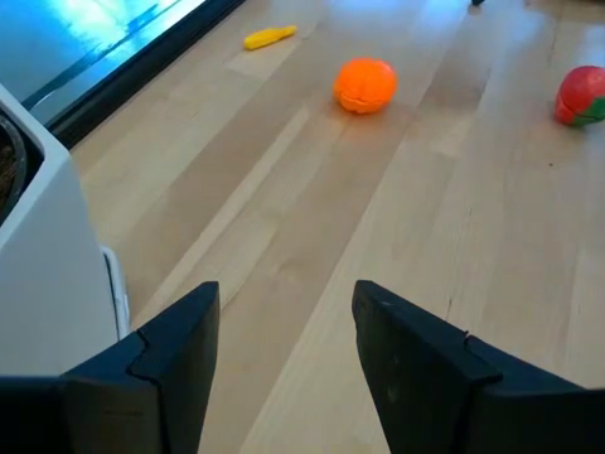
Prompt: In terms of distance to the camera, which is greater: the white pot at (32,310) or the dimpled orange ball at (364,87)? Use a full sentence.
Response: Of the white pot at (32,310) and the dimpled orange ball at (364,87), the camera is farther from the dimpled orange ball.

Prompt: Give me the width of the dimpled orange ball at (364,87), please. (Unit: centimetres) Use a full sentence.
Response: Side to side, the width of the dimpled orange ball at (364,87) is about 5.2 cm.

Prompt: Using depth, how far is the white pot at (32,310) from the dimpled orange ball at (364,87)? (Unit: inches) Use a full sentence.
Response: The white pot at (32,310) and the dimpled orange ball at (364,87) are 12.2 in apart.

